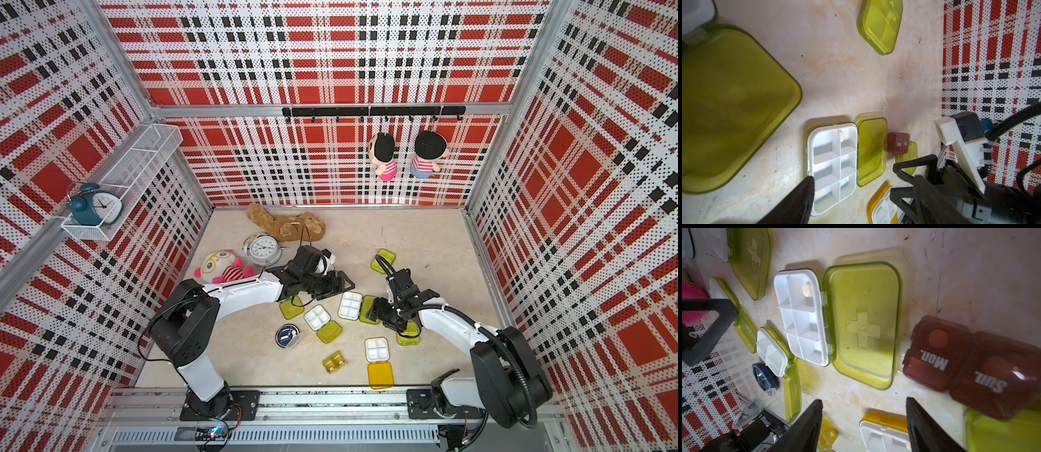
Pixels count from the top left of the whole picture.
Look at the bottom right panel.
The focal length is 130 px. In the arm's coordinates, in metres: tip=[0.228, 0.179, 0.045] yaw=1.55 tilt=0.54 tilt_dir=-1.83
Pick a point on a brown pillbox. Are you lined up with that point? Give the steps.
Brown pillbox: pixel (973, 371)
Going straight down, the gripper lands at: (880, 383)
Offset right in the image ≈ 0.058 m
Offset up in the image ≈ 0.043 m
Image right, in the arm's axes = (cos(yaw), sin(yaw)) = (cos(1.55), sin(1.55)) = (0.021, 1.000)
Image up, in the arm's axes = (-sin(yaw), cos(yaw)) = (-1.000, 0.021)
Move = offset right · image right + offset up · image up = 0.058 · (0.021, 1.000) + 0.043 · (-1.000, 0.021) = (-0.042, 0.059) m
Goal = tip + move = (0.228, 0.179) + (-0.042, 0.059) = (0.186, 0.238) m
Distance to move = √((-0.042)² + 0.059²) = 0.072 m
Lined up (within 0.02 m)? 0.072 ≥ 0.02, so no
